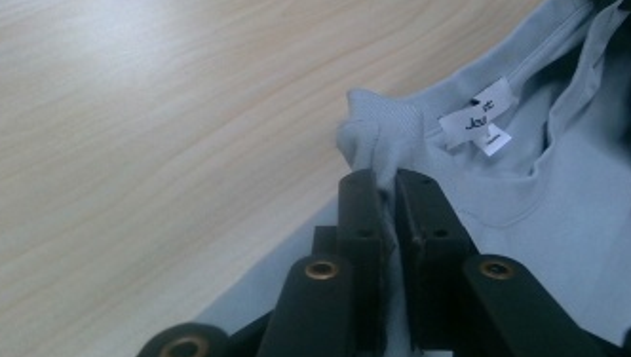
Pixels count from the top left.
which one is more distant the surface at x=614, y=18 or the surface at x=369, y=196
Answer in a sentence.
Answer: Of the surface at x=614, y=18 and the surface at x=369, y=196, the more distant from the viewpoint is the surface at x=614, y=18.
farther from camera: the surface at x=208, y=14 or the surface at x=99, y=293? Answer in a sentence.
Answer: Of the surface at x=208, y=14 and the surface at x=99, y=293, the more remote from the camera is the surface at x=208, y=14.
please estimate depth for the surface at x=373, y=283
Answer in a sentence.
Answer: Along the camera's viewing axis, the surface at x=373, y=283 is 0.078 metres out.
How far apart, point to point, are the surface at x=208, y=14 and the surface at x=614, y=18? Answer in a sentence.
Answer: Between the surface at x=208, y=14 and the surface at x=614, y=18, the distance is 0.224 metres.
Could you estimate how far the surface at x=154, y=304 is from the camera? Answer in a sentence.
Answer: The estimated depth of the surface at x=154, y=304 from the camera is 0.163 metres.
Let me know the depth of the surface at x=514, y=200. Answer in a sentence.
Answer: Seen from the camera, the surface at x=514, y=200 lies at a depth of 0.197 metres.
